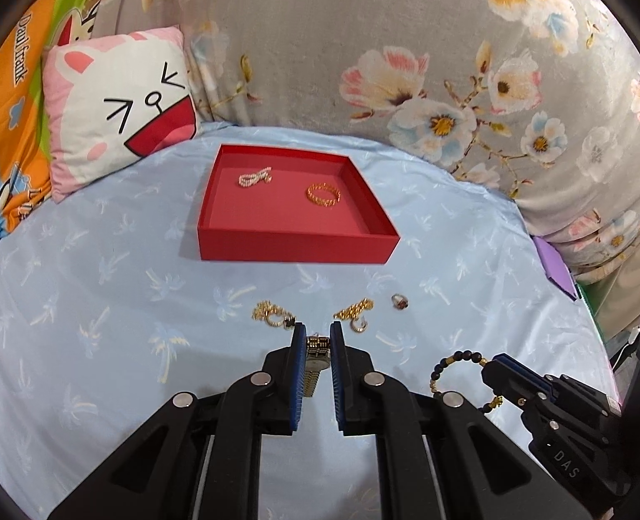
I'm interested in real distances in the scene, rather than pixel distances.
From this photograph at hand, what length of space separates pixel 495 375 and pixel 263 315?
210 millimetres

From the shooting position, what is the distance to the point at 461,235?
1.461ft

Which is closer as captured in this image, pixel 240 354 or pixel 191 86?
pixel 240 354

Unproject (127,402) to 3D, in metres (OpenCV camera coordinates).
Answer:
(-0.161, 0.120, 0.145)

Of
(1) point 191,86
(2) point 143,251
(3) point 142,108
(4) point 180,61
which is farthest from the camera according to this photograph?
(1) point 191,86

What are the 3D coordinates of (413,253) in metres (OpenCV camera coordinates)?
(0.146, -0.010, 0.381)

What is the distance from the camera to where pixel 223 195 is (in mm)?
367

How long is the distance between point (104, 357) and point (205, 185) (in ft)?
0.991

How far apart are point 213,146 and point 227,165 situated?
7.5 cm

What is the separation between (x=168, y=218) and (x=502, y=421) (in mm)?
503

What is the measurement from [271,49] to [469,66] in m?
0.427

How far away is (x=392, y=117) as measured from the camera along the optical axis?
52.5cm

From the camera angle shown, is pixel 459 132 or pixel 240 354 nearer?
pixel 240 354

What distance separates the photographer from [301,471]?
0.151 metres

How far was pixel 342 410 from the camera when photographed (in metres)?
0.065

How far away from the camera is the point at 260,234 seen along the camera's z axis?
10.41 inches

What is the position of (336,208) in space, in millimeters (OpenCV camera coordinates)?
(27, -83, 414)

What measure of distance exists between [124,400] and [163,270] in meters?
0.149

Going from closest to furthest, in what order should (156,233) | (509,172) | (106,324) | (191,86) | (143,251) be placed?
(106,324)
(143,251)
(156,233)
(191,86)
(509,172)

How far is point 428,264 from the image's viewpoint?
0.372 metres

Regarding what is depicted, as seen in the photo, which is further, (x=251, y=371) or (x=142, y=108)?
(x=142, y=108)

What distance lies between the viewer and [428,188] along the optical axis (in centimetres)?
52.2

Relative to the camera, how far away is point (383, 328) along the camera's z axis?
0.271m
